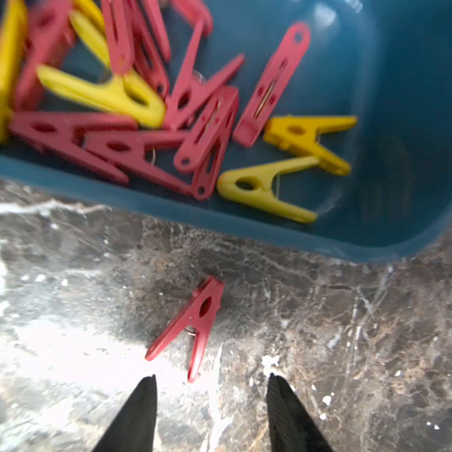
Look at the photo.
The axial distance from the jaws to the shallow teal-blue plastic storage box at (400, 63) is 11cm.
The remaining forward travel before the fingers are even with the red clothespin at (282, 64) is 9cm.
Centering the claw on the red clothespin at (282, 64) means moving it 4cm right and 10cm up.
Looking through the wrist camera, the vertical separation between the gripper's forward line and the shallow teal-blue plastic storage box is 11cm up.
To line up with the shallow teal-blue plastic storage box, the gripper must shift right.
